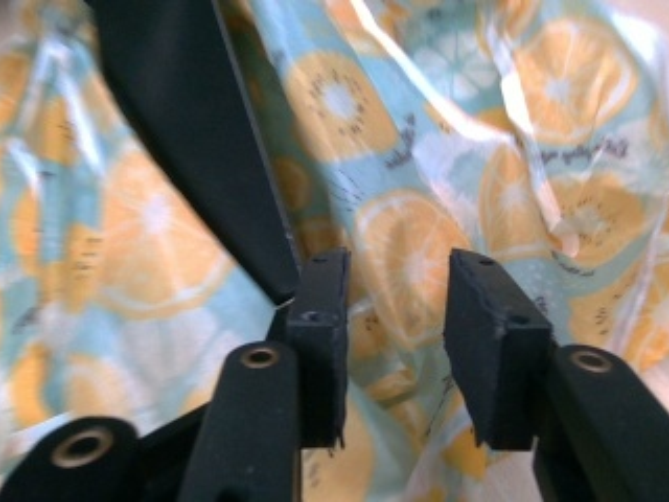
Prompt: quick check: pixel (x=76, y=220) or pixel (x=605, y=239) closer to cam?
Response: Pixel (x=605, y=239) is nearer the lens.

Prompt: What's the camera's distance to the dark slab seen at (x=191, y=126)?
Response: It's roughly 16.7 centimetres from the lens.

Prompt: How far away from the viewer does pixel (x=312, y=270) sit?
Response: Roughly 9.3 centimetres from the viewpoint.

